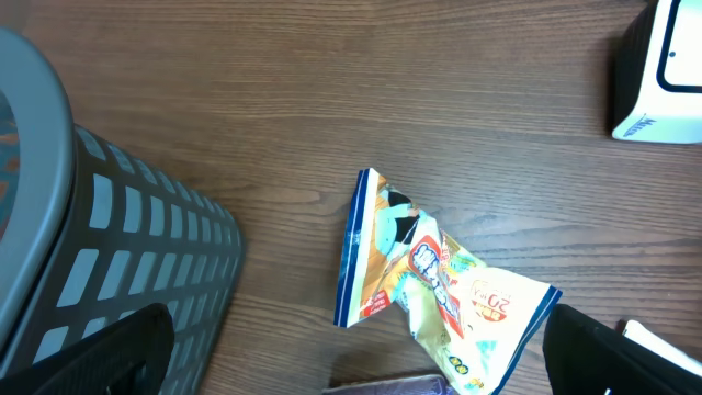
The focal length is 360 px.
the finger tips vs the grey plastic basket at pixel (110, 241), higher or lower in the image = lower
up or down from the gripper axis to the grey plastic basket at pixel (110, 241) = down
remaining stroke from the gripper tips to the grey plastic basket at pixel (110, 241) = 0.078 m
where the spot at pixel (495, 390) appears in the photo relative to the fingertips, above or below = below
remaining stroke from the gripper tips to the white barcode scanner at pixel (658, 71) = 0.246 m
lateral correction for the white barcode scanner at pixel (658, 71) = right
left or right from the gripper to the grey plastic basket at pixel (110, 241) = left
